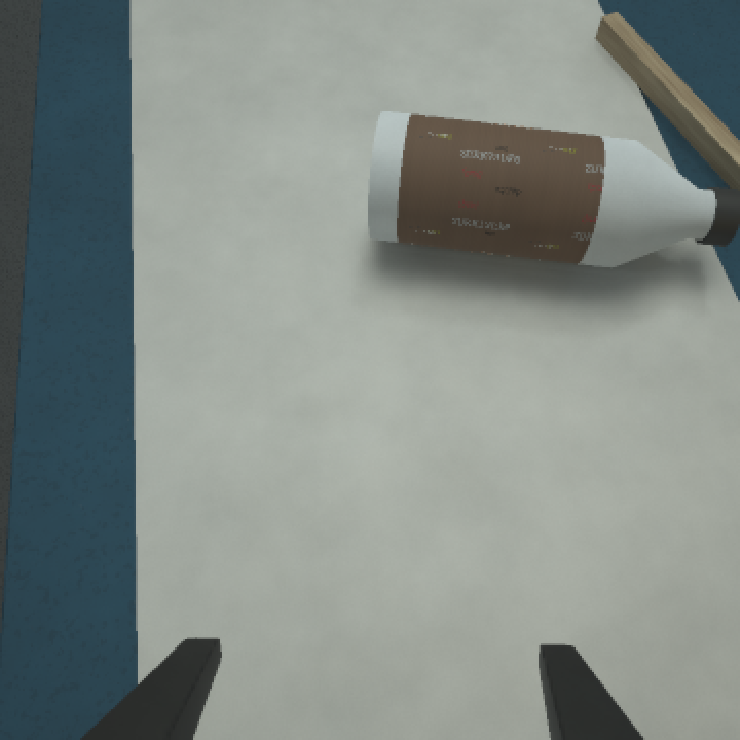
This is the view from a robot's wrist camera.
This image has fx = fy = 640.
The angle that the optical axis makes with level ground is 65 deg.
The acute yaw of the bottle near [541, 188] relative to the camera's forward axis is 76 deg.
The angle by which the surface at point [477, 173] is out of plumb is 61 deg.
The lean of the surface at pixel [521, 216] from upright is 29 deg.
